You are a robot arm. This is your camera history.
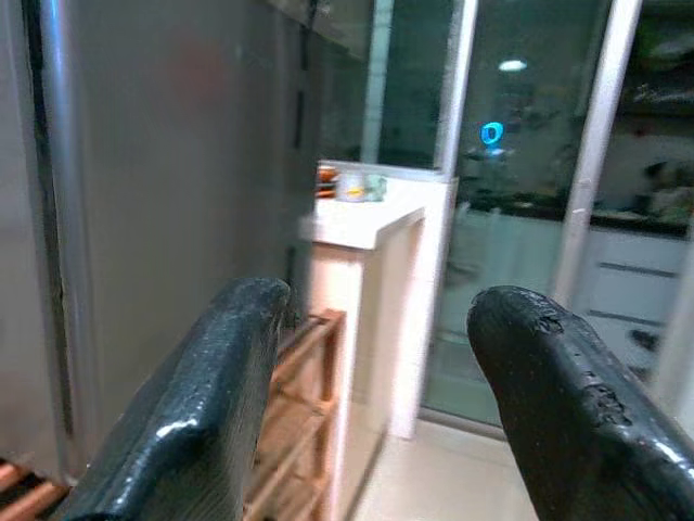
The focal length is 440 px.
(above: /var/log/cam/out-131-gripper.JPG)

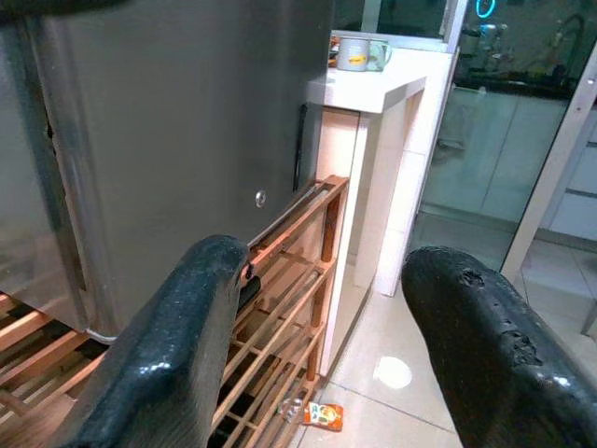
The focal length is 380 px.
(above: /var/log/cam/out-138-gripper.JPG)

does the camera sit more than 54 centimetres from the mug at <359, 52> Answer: Yes.
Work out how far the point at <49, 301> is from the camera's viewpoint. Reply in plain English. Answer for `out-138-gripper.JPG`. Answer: I'd say 29 centimetres.
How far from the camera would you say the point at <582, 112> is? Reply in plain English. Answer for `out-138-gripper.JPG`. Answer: 102 centimetres, roughly.
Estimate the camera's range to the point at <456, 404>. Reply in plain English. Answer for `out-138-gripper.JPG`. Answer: Close to 8 centimetres.
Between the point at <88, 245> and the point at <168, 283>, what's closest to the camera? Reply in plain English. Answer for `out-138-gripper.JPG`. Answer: The nearer one is the point at <168, 283>.
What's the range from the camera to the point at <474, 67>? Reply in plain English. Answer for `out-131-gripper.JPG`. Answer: I'd estimate 125 centimetres.
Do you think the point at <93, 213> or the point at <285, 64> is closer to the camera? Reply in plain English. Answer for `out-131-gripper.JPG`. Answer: Looks like the point at <93, 213>.
